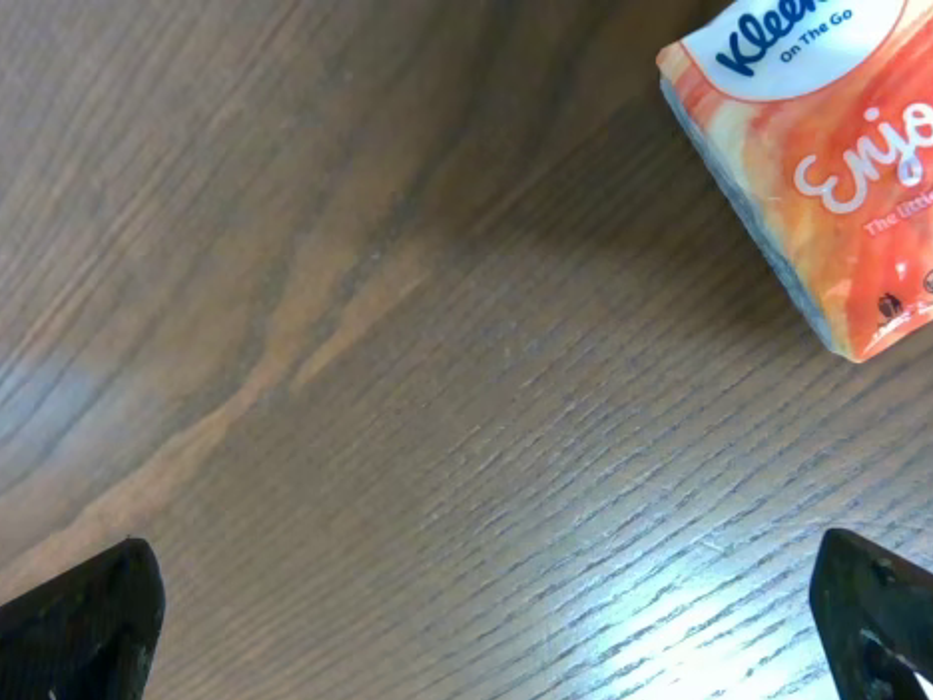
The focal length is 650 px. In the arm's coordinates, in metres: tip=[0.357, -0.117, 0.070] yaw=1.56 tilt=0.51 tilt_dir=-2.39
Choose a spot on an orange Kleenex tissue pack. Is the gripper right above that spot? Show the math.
Orange Kleenex tissue pack: pixel (900, 130)
Where the gripper would land: (587, 469)
Gap right in the image ≈ 0.061 m
Gap up in the image ≈ 0.074 m
Image right, in the arm's axes = (cos(yaw), sin(yaw)) = (cos(1.56), sin(1.56)) = (0.011, 1.000)
Image up, in the arm's axes = (-sin(yaw), cos(yaw)) = (-1.000, 0.011)
Move = gap right · image right + gap up · image up = 0.061 · (0.011, 1.000) + 0.074 · (-1.000, 0.011) = (-0.073, 0.062) m
Goal = tip + move = (0.357, -0.117) + (-0.073, 0.062) = (0.284, -0.055) m
Distance to move = √((-0.073)² + 0.062²) = 0.096 m
Lined up (within 0.02 m)? 0.096 ≥ 0.02, so no
